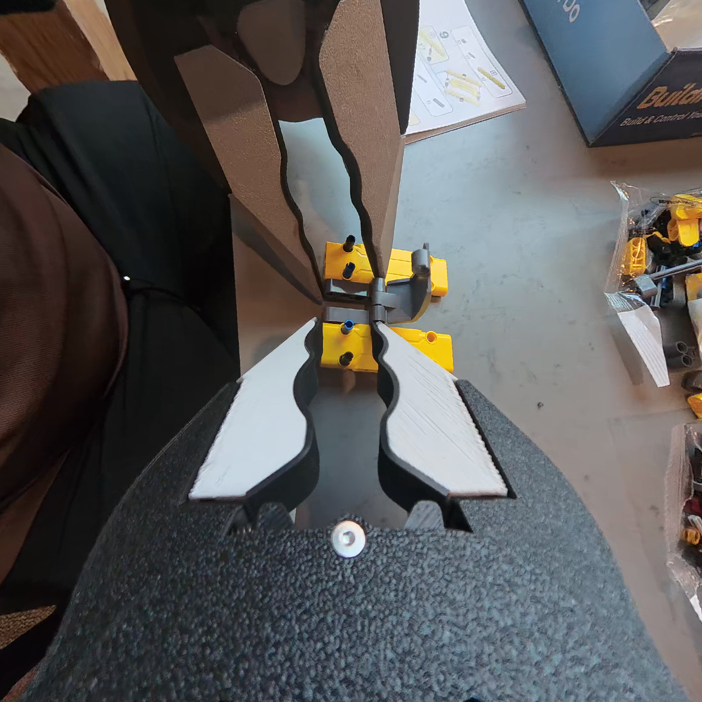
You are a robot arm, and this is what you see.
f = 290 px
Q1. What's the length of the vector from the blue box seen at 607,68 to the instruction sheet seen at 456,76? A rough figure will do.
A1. 4in

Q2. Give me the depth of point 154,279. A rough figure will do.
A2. I'd estimate 11in.

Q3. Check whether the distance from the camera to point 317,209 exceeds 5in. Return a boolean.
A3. true

